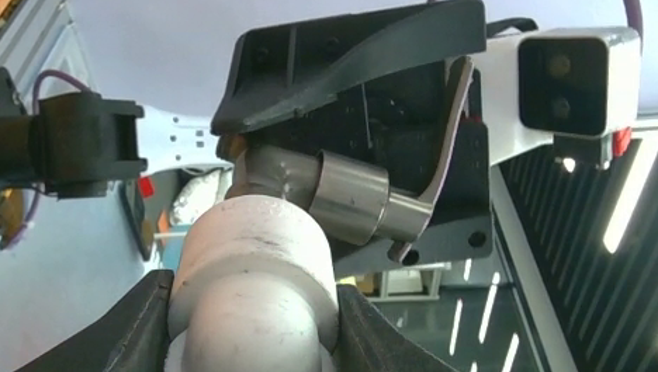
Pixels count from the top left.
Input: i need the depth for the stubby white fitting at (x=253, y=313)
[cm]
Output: 10.6cm
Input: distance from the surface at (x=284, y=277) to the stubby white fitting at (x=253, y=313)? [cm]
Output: 1.3cm
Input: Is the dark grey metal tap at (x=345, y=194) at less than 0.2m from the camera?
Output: no
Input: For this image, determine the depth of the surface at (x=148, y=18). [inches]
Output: 30.1in
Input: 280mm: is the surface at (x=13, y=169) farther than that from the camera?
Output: yes
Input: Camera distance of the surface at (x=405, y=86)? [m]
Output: 0.270m
